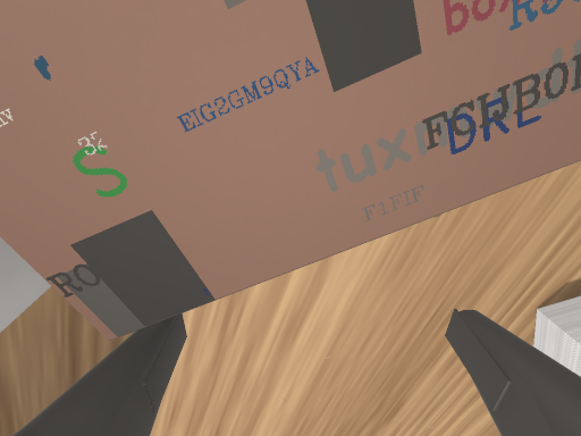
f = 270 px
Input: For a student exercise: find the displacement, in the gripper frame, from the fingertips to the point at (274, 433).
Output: 1.9 centimeters left, 13.7 centimeters down, 3.7 centimeters forward.
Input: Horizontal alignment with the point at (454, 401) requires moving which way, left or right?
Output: Right.
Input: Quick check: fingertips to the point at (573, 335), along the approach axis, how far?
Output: 2.8 centimeters.
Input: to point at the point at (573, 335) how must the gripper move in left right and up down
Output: 12.8 centimeters right, 3.9 centimeters down.
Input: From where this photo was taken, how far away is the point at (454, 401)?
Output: 18.0 centimeters.
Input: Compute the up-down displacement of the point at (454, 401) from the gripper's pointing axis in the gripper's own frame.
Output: 11.9 centimeters down.
